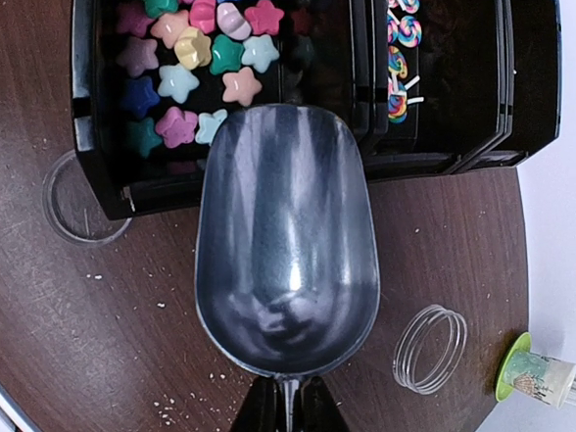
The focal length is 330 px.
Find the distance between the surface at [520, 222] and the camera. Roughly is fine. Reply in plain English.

Maybe 0.49 m.

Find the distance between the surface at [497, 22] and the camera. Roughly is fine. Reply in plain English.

Maybe 0.17 m.

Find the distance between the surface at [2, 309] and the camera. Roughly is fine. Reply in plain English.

Maybe 0.17 m.

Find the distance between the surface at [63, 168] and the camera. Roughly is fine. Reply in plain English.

Maybe 0.19 m.

